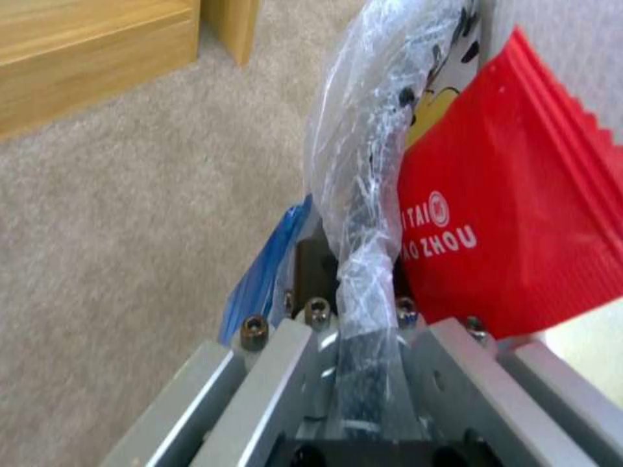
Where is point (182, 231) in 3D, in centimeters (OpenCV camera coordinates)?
(-20.0, -0.4, 49.3)

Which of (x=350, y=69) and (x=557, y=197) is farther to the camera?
(x=350, y=69)

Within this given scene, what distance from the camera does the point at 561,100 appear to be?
6.4 cm

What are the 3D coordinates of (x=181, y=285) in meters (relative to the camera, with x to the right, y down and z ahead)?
(-0.188, 0.055, 0.461)

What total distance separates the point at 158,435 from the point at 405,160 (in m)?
0.087

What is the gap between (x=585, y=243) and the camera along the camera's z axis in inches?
2.58

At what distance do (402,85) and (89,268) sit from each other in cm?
46.2

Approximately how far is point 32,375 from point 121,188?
21.5cm

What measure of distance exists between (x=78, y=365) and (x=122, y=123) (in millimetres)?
299

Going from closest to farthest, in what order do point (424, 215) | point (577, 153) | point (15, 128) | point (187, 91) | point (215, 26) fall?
point (577, 153) < point (424, 215) < point (15, 128) < point (187, 91) < point (215, 26)

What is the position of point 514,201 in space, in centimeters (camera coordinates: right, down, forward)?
(4.8, -0.6, 7.5)

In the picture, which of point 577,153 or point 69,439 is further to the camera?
point 69,439

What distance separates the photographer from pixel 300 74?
30.11 inches

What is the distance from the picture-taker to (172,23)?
552 mm

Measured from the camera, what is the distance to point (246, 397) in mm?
71

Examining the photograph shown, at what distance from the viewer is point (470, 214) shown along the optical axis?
0.284 ft

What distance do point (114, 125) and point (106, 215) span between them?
0.429 feet

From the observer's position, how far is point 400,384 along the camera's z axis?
0.094m

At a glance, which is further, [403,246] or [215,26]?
[215,26]

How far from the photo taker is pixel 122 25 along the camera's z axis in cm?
48.9

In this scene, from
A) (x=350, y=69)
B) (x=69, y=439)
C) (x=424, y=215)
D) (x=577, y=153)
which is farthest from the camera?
(x=69, y=439)

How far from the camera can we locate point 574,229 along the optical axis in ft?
0.218

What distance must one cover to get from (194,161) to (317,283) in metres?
0.493
